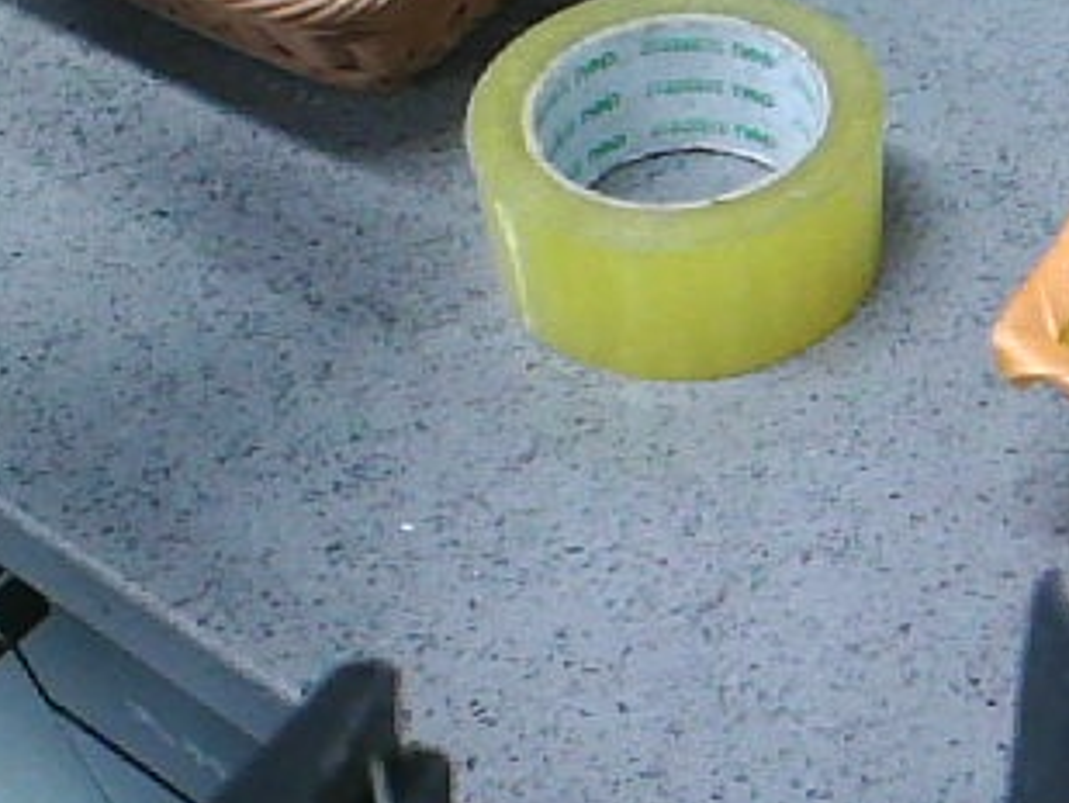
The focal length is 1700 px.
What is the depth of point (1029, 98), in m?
0.518
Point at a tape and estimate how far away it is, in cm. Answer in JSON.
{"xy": [662, 292], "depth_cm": 42.4}
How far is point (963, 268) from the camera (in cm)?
46.9
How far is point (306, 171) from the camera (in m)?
0.515
